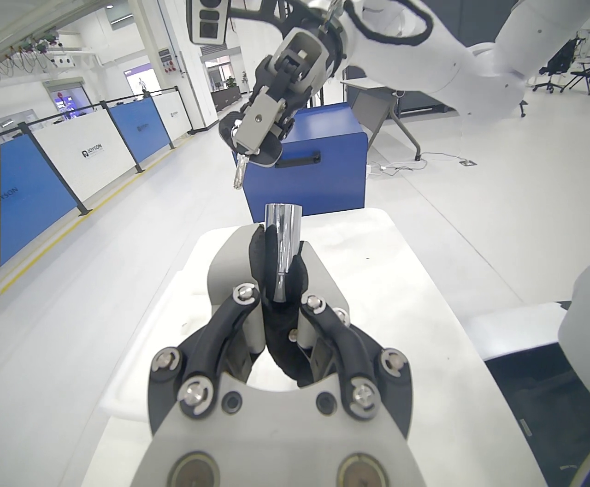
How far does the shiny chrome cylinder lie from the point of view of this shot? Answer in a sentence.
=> I'd say 11.3 cm.
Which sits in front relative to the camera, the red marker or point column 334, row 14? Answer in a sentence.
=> This image doesn't seem to have a red marker in it.
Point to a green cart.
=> I don't see the green cart anywhere in the frame.
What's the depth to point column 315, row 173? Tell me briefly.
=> 68.3 cm from the camera.
